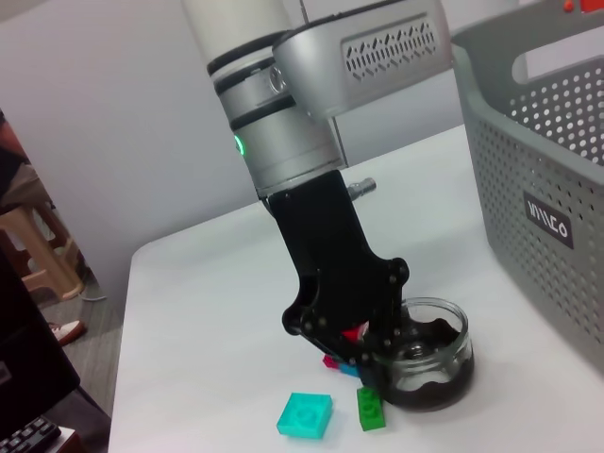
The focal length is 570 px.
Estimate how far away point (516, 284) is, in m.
0.476
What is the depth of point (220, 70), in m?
0.339
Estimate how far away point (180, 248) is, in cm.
73.3
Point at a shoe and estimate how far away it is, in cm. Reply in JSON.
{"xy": [68, 332], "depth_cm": 181.1}
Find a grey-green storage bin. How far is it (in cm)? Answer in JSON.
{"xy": [531, 241], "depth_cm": 40.0}
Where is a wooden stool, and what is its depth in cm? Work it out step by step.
Pixel: (58, 276)
Endpoints: (12, 207), (72, 297)
Span in pixels = √((72 − 12)² + (297 − 207)²) = 108 px
True span ≈ 37.1 cm
Distance = focal length × true span ÷ span in pixels = 570 × 37.1 ÷ 108 = 195.8 cm
